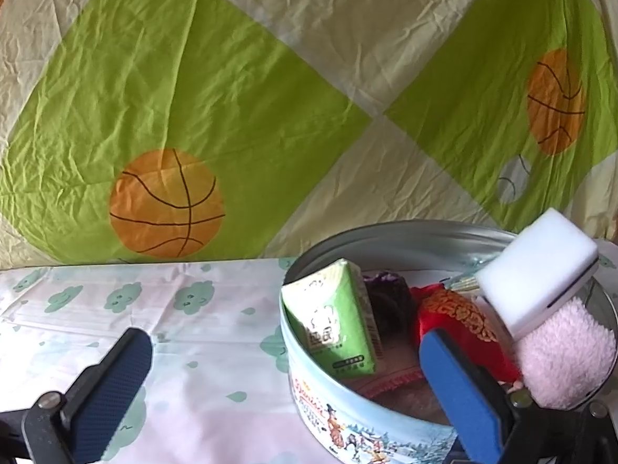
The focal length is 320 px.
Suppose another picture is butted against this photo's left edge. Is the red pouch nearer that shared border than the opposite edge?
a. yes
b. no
b

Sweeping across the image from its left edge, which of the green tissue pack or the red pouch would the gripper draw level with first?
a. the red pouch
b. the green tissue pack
b

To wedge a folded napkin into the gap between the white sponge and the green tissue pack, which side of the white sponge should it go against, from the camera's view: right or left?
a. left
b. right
a

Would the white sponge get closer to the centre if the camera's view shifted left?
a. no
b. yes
a

